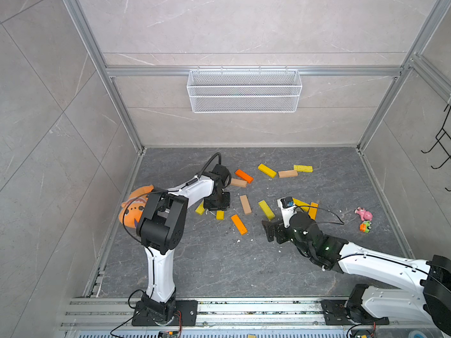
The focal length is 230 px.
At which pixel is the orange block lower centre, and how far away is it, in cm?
(241, 226), 93.7 cm
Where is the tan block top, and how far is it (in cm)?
(290, 172), 112.0 cm
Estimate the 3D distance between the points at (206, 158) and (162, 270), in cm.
67.6
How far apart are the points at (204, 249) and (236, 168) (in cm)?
41.7
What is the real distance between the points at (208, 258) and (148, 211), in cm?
40.7
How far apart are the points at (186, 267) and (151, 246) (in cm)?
33.6
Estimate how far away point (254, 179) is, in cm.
109.4
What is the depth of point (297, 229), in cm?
62.5
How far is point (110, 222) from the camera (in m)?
1.017
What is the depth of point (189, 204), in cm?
60.8
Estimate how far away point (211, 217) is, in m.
0.976
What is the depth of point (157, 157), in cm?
119.5
